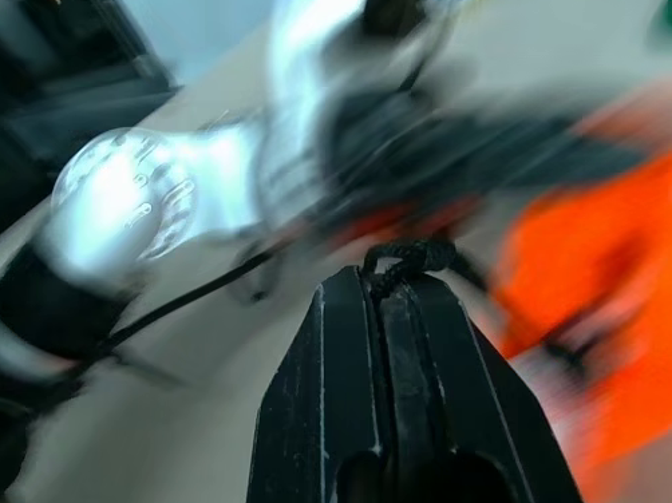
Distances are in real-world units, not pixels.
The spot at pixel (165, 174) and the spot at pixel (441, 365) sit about 18.8 centimetres from each other.
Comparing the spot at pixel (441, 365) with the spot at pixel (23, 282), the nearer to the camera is the spot at pixel (441, 365).
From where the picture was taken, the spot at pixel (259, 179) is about 22.2 centimetres away.
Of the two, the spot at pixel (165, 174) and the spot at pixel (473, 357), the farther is the spot at pixel (165, 174).
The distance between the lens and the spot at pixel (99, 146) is 22.6 centimetres.
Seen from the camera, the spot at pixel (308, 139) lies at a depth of 18.0 centimetres.
